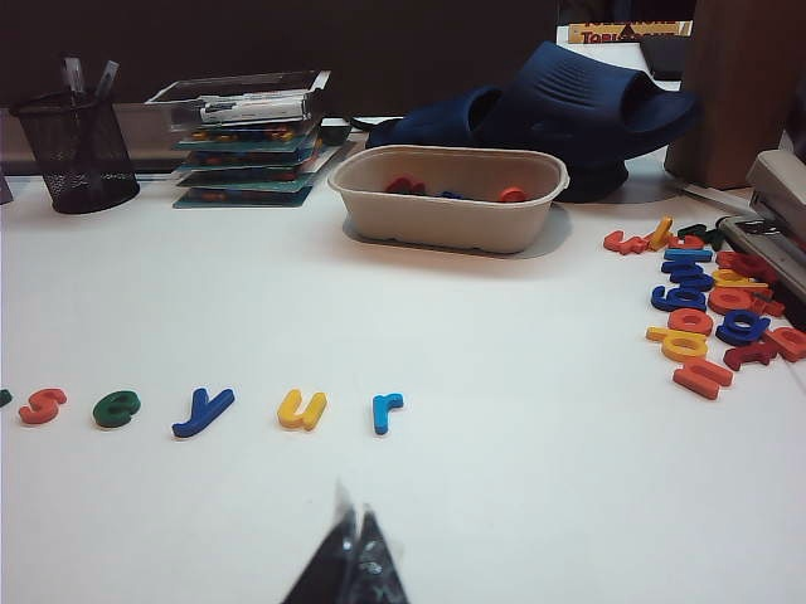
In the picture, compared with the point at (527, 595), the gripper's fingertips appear higher.
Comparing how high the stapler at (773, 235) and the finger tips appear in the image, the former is higher.
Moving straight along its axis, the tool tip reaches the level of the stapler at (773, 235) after 322 millimetres.
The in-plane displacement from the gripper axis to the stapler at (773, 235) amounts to 265 millimetres to the right and 96 millimetres down.
